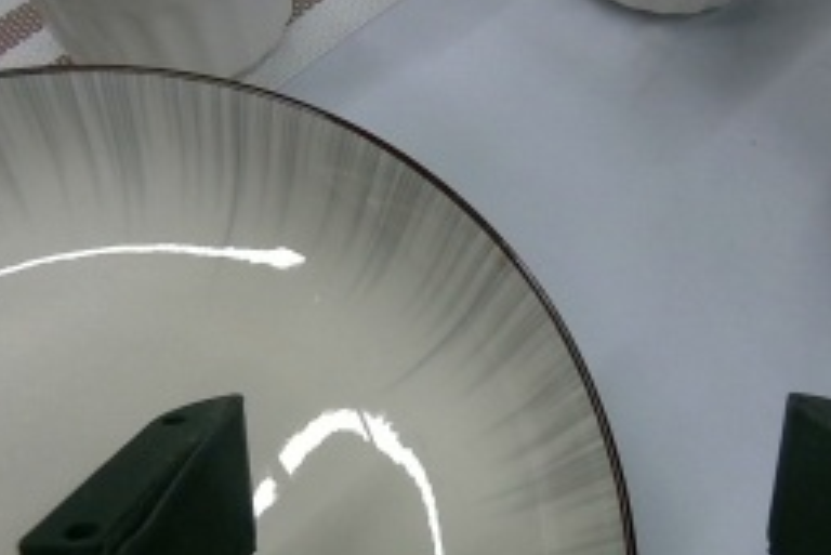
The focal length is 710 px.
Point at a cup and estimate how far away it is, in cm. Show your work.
Position in the image: (193, 34)
Edges: (56, 35), (280, 35)
Apparent span = 280 - 56 = 224 px
Physical span ≈ 5.3 cm
Depth = focal length · physical span / apparent span = 710 · 5.3 / 224 = 16.8 cm
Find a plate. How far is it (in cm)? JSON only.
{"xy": [86, 245], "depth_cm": 14.2}
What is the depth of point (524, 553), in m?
0.118
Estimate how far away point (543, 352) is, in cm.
11.6
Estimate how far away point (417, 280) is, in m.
0.131
